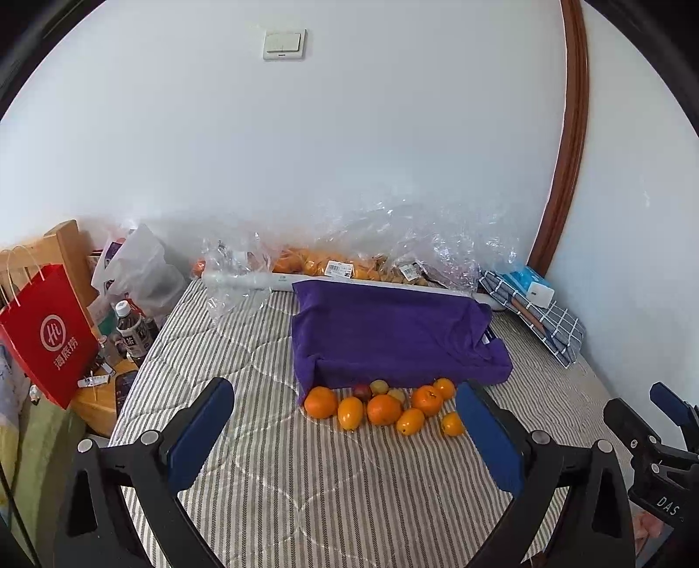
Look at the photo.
<question>How much is the distance from the purple towel at <393, 337> to the surface at <273, 404>? Report lengths in millimeters.</question>
<answer>Somewhere around 229mm.</answer>
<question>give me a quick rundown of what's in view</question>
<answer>A striped, quilted surface sits against a pale wall, with a purple cloth laid on it and a row of fruit in front. Clear plastic bags with orange contents are along the back, and a red shopping bag, a white plastic bag and a bottle are off to the left. Gripper jaws with blue pads stick in from the bottom.</answer>
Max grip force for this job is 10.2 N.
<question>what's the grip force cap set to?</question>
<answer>10.2 N</answer>
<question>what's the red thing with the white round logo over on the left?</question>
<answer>a red paper shopping bag</answer>
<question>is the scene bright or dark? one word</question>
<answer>Bright</answer>
